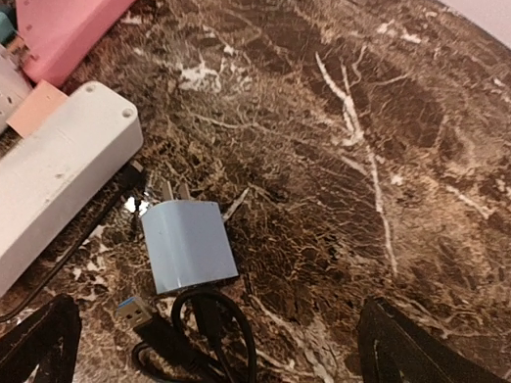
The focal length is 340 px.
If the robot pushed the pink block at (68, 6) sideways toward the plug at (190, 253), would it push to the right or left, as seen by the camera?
right
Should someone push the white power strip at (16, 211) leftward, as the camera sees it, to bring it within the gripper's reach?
no
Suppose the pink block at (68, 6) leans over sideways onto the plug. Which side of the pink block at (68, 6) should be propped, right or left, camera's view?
right
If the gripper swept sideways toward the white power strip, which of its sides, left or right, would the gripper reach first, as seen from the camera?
right
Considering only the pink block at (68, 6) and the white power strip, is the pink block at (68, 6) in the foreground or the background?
the background
